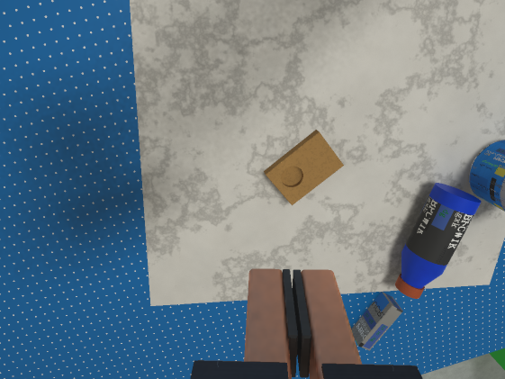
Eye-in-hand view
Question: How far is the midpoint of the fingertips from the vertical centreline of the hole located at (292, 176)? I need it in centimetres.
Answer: 8.6 centimeters

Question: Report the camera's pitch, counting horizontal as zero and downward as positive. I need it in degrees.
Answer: 65°

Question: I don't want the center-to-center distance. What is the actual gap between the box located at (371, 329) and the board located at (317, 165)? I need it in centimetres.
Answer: 18.4 centimeters

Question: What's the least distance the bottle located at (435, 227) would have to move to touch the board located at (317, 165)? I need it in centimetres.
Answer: 10.9 centimeters

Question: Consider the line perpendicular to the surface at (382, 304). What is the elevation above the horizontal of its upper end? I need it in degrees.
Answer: 0°

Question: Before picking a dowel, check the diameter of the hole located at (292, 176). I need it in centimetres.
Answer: 2.4 centimeters

